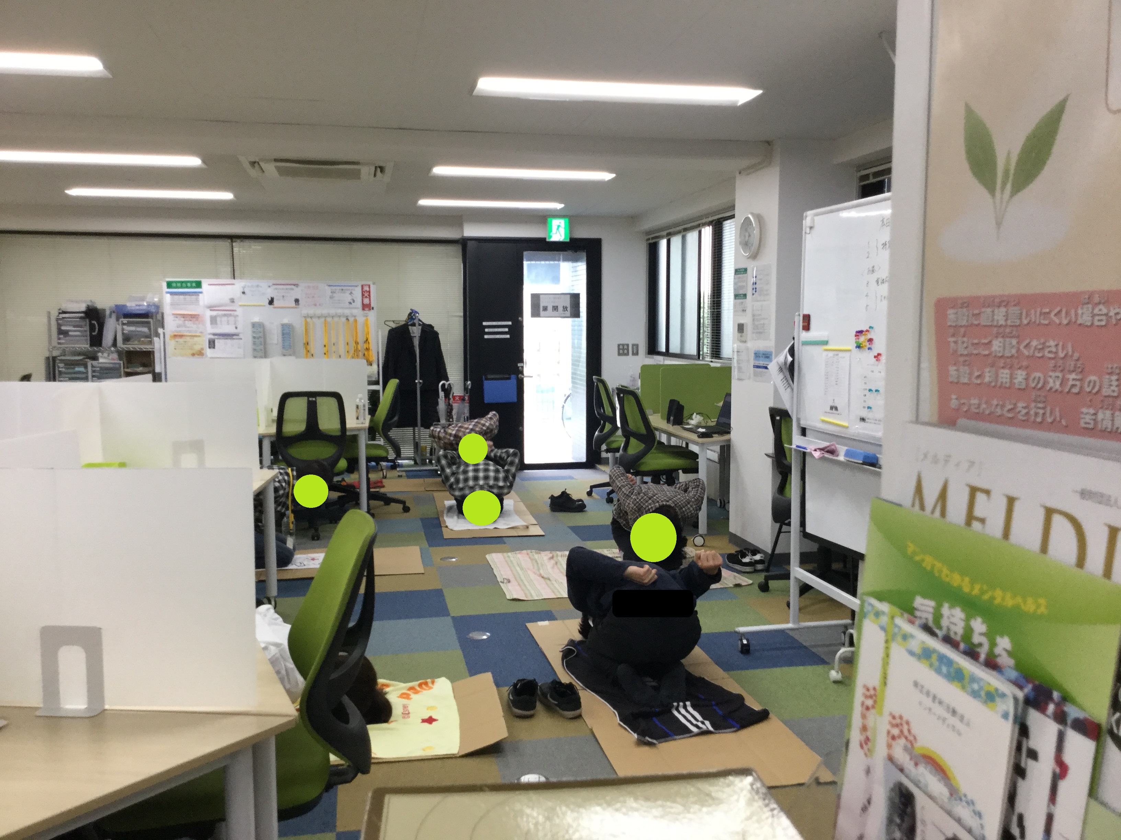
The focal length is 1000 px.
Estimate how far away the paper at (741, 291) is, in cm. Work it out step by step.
Edges: (741, 267), (741, 315)
Real span across the line of sight ≈ 30.4 cm
Apparent span = 315 - 267 = 48 px
Distance from the camera = focal length × real span / apparent span = 1000 × 30.4 / 48 = 633.3 cm
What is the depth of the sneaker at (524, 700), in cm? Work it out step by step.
Edges: (522, 678), (522, 717)
Real span across the line of sight ≈ 14.8 cm
Apparent span = 717 - 678 = 39 px
Distance from the camera = focal length × real span / apparent span = 1000 × 14.8 / 39 = 379.5 cm
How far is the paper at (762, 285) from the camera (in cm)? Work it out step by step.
Edges: (761, 264), (761, 301)
Real span across the line of sight ≈ 21.8 cm
Apparent span = 301 - 264 = 37 px
Distance from the camera = focal length × real span / apparent span = 1000 × 21.8 / 37 = 589.2 cm
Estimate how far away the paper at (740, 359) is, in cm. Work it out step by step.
Edges: (741, 343), (741, 381)
Real span across the line of sight ≈ 23.6 cm
Apparent span = 381 - 343 = 38 px
Distance from the camera = focal length × real span / apparent span = 1000 × 23.6 / 38 = 621.1 cm
